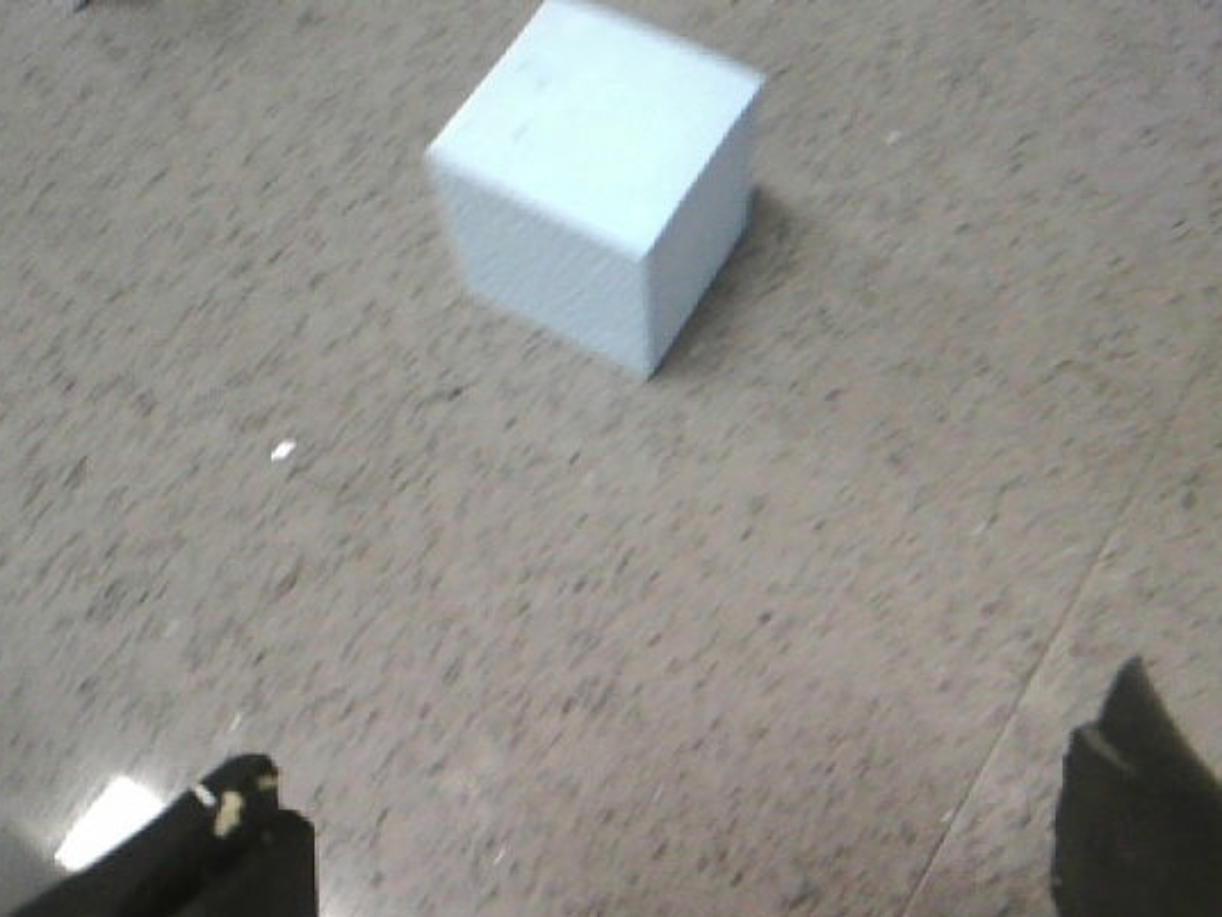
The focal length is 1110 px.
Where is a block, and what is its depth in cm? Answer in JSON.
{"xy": [593, 169], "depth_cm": 25.9}
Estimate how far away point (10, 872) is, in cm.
25.0
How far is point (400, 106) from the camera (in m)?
0.339
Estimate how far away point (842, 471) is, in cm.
29.0
